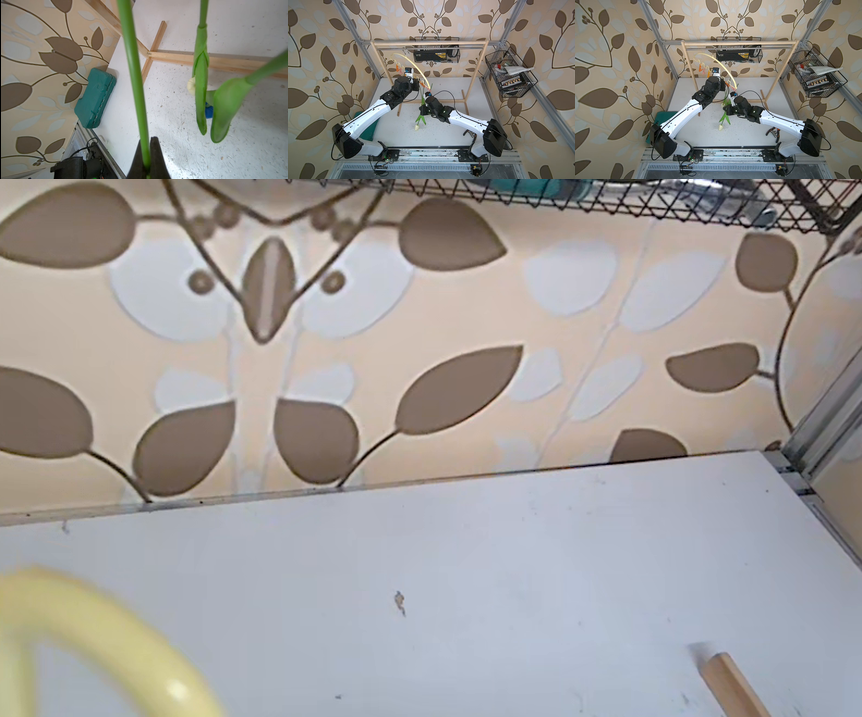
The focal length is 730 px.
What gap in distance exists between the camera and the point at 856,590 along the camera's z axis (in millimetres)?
684

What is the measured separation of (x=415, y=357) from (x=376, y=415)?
0.056 m

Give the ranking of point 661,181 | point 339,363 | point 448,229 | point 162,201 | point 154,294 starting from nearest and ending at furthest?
point 661,181 < point 162,201 < point 154,294 < point 448,229 < point 339,363

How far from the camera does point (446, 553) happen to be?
58.7 centimetres

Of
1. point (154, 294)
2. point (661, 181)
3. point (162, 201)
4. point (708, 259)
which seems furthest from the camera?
point (708, 259)

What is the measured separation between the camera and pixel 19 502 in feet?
1.689

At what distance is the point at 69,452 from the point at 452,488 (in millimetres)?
311

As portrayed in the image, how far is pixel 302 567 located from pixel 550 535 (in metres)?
0.215

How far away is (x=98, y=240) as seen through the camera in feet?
1.352

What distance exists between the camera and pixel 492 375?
1.977 feet

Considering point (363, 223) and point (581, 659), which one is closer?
point (363, 223)

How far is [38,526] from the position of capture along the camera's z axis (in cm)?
49.9

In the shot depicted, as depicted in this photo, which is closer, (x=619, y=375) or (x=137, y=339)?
(x=137, y=339)

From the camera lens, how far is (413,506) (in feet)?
2.008

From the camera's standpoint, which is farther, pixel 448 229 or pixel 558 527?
pixel 558 527

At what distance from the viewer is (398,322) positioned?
0.533 m

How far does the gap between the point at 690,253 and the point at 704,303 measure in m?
0.059

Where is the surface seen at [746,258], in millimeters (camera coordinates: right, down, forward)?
(248, -143, 619)

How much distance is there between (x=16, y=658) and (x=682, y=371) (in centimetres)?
66.8

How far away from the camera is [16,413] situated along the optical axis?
466 millimetres

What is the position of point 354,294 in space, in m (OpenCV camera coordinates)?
(-0.055, -0.100, 0.504)

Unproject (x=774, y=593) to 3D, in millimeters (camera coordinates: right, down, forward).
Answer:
(285, 116, 654)

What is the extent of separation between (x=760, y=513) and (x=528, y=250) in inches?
14.05
